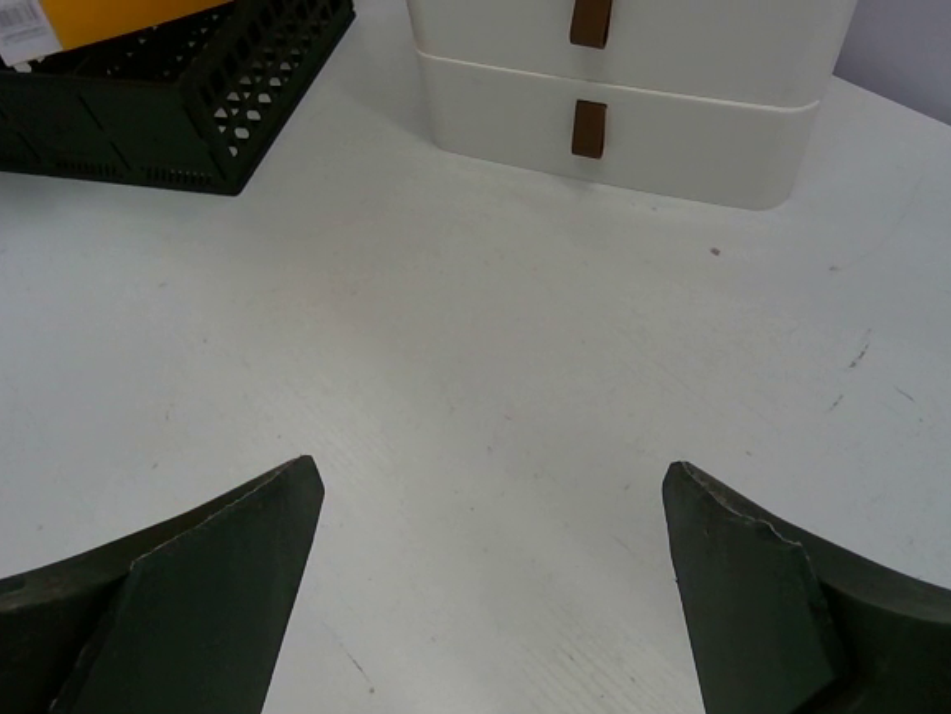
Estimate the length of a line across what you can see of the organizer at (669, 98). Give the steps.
Physical span ≈ 25.8 cm
Opposite edges: (430, 104), (818, 104)
Span in pixels = 818 - 430 = 388 px
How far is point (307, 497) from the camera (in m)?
0.144
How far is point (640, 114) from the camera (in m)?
0.407
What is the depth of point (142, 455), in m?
0.371
